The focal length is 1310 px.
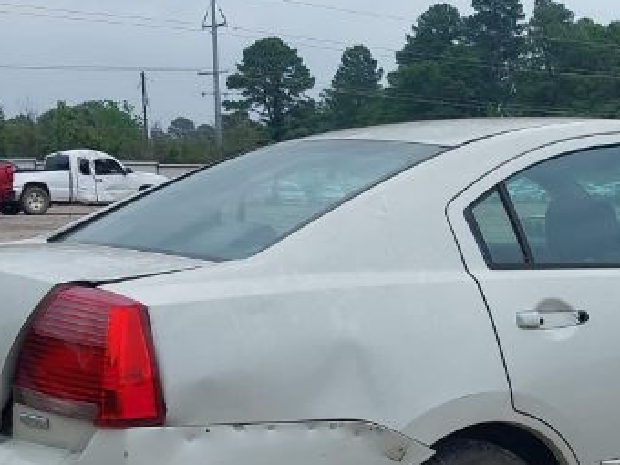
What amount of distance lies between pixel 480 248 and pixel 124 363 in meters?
1.08

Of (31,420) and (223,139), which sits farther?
(223,139)

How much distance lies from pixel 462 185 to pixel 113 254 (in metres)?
0.97

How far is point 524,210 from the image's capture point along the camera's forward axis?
3.71 metres

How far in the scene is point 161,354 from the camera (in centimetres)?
300

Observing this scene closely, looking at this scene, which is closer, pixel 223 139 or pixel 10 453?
pixel 10 453

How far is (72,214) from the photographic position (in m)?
35.1

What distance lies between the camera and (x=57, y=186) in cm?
3552

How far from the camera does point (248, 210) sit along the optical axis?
374cm

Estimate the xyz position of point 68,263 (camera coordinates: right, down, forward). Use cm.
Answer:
(-62, 8, 347)

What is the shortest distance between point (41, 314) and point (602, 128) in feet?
6.16

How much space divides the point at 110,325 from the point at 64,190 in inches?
1311

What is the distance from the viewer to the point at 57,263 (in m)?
3.48

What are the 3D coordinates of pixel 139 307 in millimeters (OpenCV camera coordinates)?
(-387, 173, 3039)

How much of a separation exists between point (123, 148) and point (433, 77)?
19.3 m

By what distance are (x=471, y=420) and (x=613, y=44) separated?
253 ft

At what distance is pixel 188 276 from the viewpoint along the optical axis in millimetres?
3196

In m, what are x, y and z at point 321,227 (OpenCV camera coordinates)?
(0.03, -0.01, 3.39)

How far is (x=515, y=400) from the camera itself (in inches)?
133

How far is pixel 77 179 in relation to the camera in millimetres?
36065
